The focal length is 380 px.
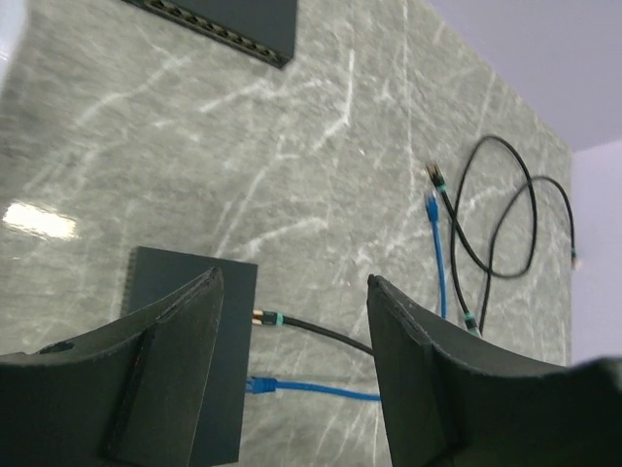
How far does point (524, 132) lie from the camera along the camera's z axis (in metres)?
0.718

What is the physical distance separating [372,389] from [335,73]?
0.363 meters

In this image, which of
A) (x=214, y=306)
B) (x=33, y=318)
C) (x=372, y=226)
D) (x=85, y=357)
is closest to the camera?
(x=85, y=357)

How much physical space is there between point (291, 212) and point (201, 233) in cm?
9.6

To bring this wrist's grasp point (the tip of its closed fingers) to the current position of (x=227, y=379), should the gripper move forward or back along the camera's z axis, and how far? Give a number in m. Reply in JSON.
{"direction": "forward", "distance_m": 0.152}

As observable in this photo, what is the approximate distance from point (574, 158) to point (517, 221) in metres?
0.352

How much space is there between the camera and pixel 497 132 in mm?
654

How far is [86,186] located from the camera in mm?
280

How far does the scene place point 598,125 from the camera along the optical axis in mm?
768

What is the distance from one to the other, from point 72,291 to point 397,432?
0.254 meters

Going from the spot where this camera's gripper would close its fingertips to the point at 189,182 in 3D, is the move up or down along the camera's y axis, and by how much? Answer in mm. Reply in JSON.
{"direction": "up", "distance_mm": 64}

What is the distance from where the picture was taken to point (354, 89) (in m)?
0.458

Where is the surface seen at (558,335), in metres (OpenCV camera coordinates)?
(0.465, 0.185, 0.704)

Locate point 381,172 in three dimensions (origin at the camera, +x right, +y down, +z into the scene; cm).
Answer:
(8.8, -7.8, 46.9)

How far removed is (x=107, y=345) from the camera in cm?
7.6

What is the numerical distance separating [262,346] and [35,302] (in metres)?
0.180

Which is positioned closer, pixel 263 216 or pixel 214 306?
pixel 214 306

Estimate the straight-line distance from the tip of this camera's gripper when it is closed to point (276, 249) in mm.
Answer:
222

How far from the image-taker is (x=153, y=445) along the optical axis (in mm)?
86

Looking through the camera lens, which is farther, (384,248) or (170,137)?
(384,248)

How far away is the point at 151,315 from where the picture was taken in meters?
0.097

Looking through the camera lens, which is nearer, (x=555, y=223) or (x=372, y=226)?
(x=372, y=226)

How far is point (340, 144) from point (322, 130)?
2.8 centimetres

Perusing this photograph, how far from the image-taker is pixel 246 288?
31.9 centimetres

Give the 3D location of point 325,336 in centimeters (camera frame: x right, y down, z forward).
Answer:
(1.6, 10.3, 39.2)

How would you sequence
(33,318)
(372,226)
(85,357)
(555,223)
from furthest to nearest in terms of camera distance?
1. (555,223)
2. (372,226)
3. (33,318)
4. (85,357)

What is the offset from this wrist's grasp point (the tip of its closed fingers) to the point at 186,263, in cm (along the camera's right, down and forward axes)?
(-8.9, 0.3, 14.2)
